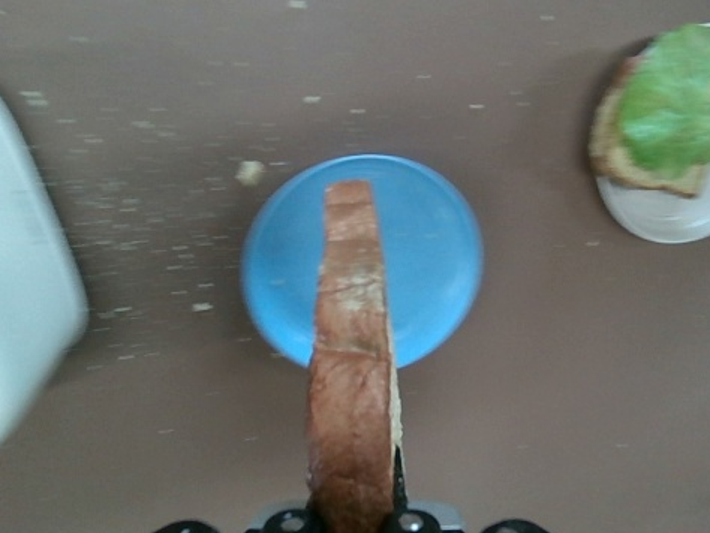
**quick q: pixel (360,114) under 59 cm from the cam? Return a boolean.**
true

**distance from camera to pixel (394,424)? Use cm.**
about 14.4 cm

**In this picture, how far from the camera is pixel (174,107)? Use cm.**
about 44.1 cm

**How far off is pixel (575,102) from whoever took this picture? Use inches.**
about 19.3 in

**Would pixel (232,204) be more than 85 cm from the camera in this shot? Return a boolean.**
false

